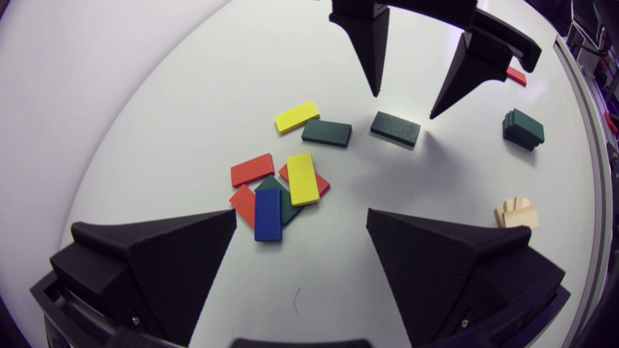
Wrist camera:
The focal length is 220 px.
### the depth at the single green brick at (395,128)? Tell me briefly.
Its depth is about 6.9 inches.

### Measure the spot at (297,46) to the spot at (307,283), straight line. Tell me briefly.
Best guess: 11.3 inches.

### Tell me if the spot at (307,193) is beyond 3.3 inches from the camera. Return a boolean.
True

### What's the depth to the spot at (269,172)? Tell me briefly.
Roughly 7.4 inches.

### What's the depth of the spot at (307,283) in this frame? Tell me briefly.
5.5 inches or so.

